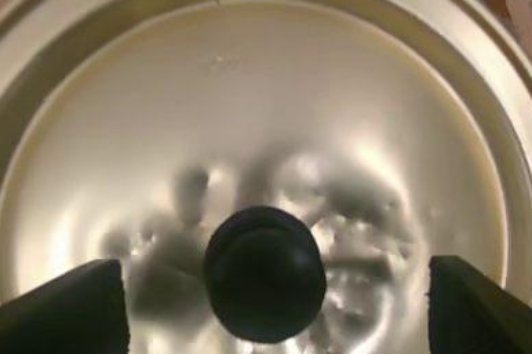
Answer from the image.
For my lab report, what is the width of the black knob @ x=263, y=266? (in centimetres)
2.5cm.

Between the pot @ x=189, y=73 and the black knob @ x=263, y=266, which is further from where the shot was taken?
The pot.

